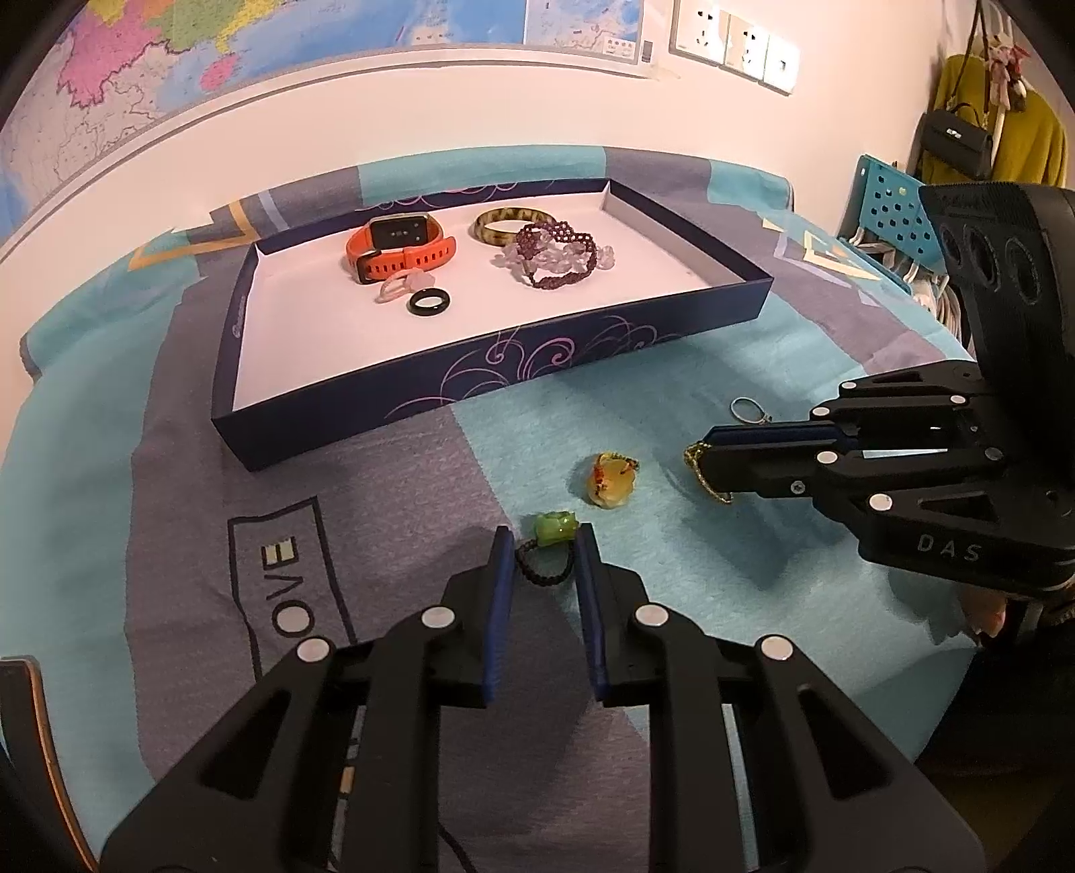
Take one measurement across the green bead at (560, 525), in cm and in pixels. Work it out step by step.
Physical size ≈ 1.4 cm
Edge pixels: (535, 532), (578, 522)
Size in pixels = √((578 − 535)² + (532 − 522)²) = 44 px
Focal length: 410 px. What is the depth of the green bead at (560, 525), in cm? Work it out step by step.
Distance = focal length × physical size / size in pixels = 410 × 1.4 / 44 = 13.0 cm
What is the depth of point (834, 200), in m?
0.586
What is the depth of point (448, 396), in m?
0.164
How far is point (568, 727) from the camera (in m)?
0.095
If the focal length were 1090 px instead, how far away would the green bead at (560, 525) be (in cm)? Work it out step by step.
Distance = focal length × physical size / size in pixels = 1090 × 1.4 / 44 = 34.7 cm
